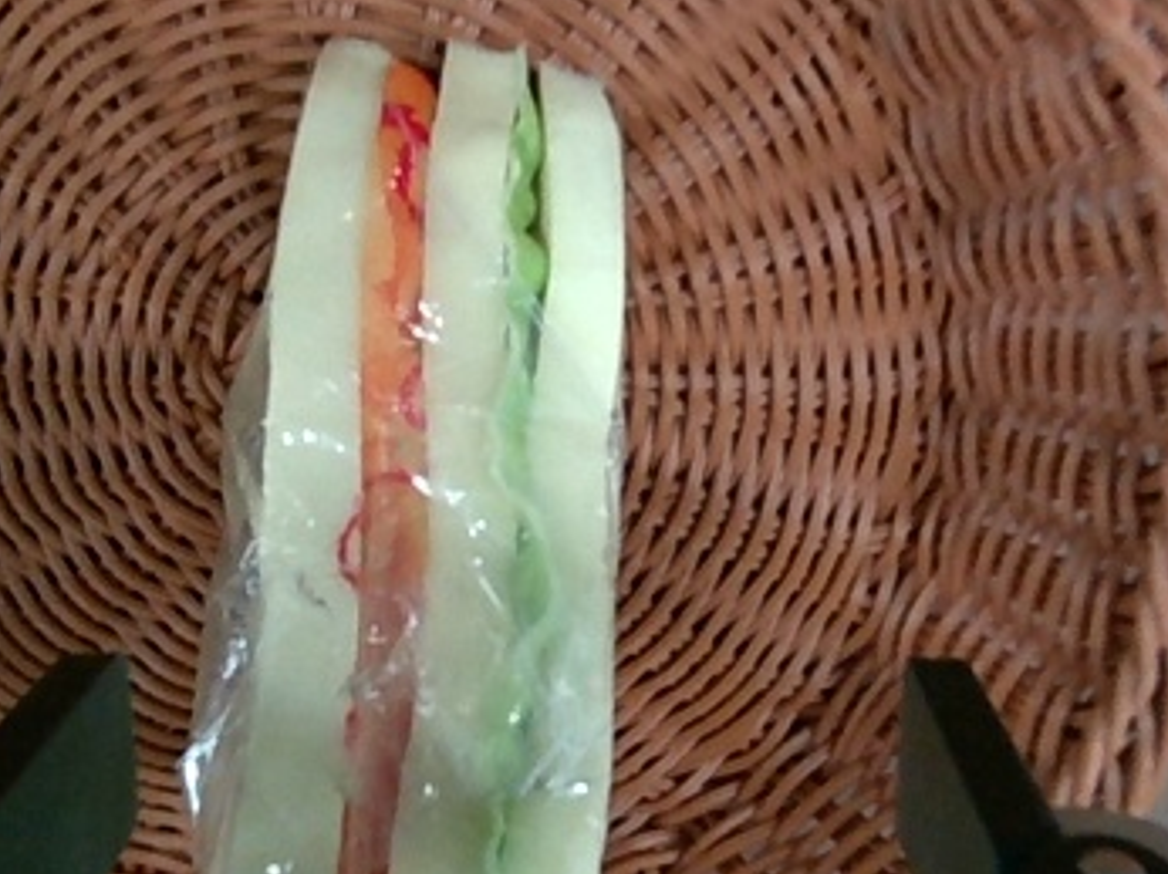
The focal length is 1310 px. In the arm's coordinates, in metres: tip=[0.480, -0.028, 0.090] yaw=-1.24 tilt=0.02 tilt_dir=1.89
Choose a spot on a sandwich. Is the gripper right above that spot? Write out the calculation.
Sandwich: pixel (420, 578)
Going straight down, the gripper lands at: (529, 662)
Offset right in the picture ≈ -0.014 m
Offset up in the picture ≈ 0.011 m
Picture right, in the arm's axes = (cos(yaw), sin(yaw)) = (cos(-1.24), sin(-1.24)) = (0.325, -0.946)
Picture up, in the arm's axes = (-sin(yaw), cos(yaw)) = (0.946, 0.325)
Move = offset right · picture right + offset up · picture up = -0.014 · (0.325, -0.946) + 0.011 · (0.946, 0.325) = (0.006, 0.017) m
Target = tip + move = (0.480, -0.028) + (0.006, 0.017) = (0.486, -0.011) m
Distance to move = √(0.006² + 0.017²) = 0.018 m
Lined up (within 0.02 m)? 0.018 < 0.02, so yes
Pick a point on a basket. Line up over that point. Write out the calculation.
Basket: pixel (953, 106)
Going straight down, the gripper lands at: (529, 662)
Offset right in the picture ≈ 0.066 m
Offset up in the picture ≈ 0.067 m
Picture right, in the arm's axes = (cos(yaw), sin(yaw)) = (cos(-1.24), sin(-1.24)) = (0.325, -0.946)
Picture up, in the arm's axes = (-sin(yaw), cos(yaw)) = (0.946, 0.325)
Move = offset right · picture right + offset up · picture up = 0.066 · (0.325, -0.946) + 0.067 · (0.946, 0.325) = (0.085, -0.041) m
Target = tip + move = (0.480, -0.028) + (0.085, -0.041) = (0.565, -0.069) m
Distance to move = √(0.085² + (-0.041)²) = 0.094 m
Already lined up (within 0.02 m)? 0.094 ≥ 0.02, so no
